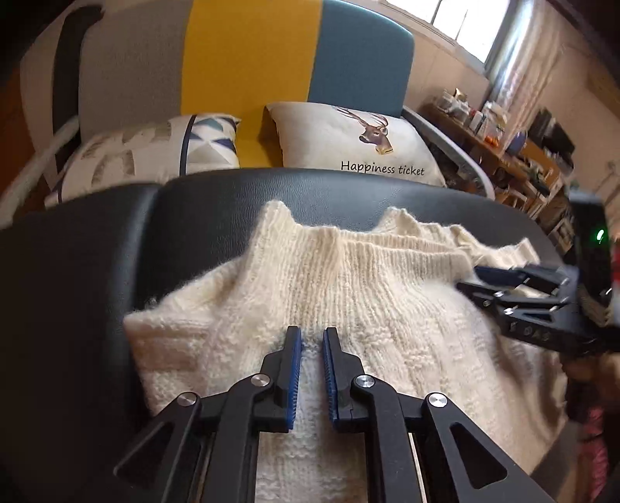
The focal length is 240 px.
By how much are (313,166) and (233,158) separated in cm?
18.3

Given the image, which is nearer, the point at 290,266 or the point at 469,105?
the point at 290,266

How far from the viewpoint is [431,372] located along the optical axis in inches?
4.59

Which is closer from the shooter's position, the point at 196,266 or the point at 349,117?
the point at 196,266

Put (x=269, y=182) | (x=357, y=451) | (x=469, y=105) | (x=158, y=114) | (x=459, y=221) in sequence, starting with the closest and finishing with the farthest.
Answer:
(x=357, y=451), (x=269, y=182), (x=459, y=221), (x=158, y=114), (x=469, y=105)

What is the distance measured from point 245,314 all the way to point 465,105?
4.418ft

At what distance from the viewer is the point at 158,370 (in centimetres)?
10.4

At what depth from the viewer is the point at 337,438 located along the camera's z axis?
85 mm

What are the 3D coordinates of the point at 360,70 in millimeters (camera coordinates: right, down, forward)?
(165, -646, 553)

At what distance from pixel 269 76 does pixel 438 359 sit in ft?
2.463

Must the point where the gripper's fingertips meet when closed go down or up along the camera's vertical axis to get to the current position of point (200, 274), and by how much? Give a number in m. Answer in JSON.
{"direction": "up", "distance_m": 0.032}

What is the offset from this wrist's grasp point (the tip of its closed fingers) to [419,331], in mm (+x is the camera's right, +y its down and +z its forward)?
(68, 3, 3)

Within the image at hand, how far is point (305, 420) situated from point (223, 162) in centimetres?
48.1

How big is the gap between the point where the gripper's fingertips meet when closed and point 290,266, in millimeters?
43

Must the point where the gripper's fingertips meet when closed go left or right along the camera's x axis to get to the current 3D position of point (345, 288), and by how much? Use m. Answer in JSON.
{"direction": "right", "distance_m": 0.023}

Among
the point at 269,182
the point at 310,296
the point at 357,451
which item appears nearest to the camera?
the point at 357,451

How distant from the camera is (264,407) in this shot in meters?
0.067

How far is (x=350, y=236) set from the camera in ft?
0.580

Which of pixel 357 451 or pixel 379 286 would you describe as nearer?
pixel 357 451

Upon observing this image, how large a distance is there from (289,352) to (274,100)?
0.728 meters

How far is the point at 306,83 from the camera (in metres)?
0.555

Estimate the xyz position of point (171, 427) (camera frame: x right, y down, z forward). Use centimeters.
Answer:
(-4.2, 4.8, 5.2)

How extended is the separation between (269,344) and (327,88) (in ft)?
2.510

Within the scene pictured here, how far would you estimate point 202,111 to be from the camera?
0.529 metres

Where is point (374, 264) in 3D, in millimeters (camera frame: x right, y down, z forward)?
(45, -5, 163)

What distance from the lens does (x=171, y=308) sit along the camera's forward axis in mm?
119

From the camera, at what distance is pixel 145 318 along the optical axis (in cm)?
10.7
